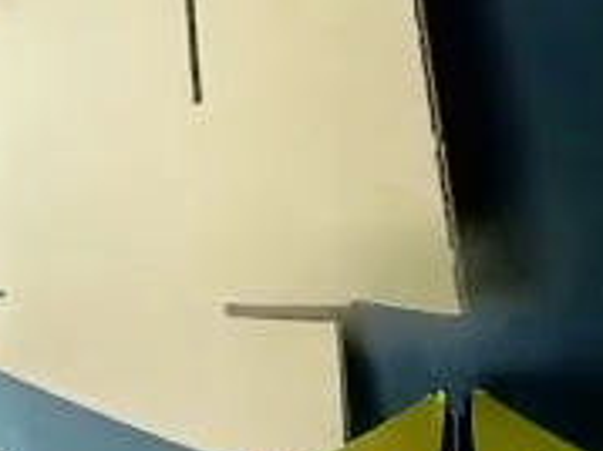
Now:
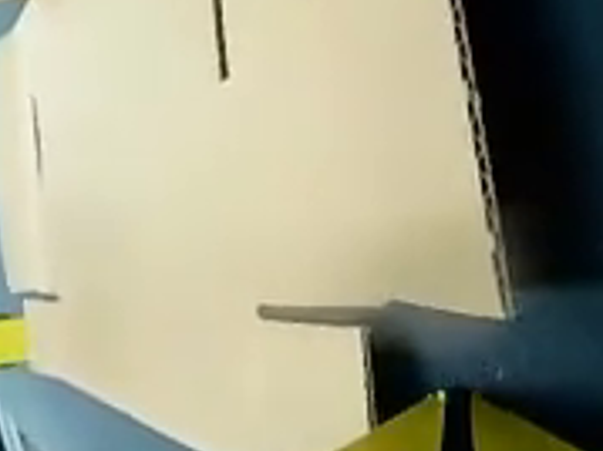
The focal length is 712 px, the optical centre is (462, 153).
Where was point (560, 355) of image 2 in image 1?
[511, 344]
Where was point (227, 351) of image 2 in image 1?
[192, 346]
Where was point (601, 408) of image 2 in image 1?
[542, 386]
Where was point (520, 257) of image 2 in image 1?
[476, 266]
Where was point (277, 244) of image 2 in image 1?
[255, 248]
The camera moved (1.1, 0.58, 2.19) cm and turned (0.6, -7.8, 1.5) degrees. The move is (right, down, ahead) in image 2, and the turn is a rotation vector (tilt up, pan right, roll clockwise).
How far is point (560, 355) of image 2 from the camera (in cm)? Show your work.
Match in image 1: (511, 344)
Lens distortion: too large to triangulate
Depth by eye: about 8.8 cm
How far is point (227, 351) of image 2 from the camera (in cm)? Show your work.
Match in image 1: (192, 346)
Lens distortion: too large to triangulate
Depth by eye: about 14.9 cm
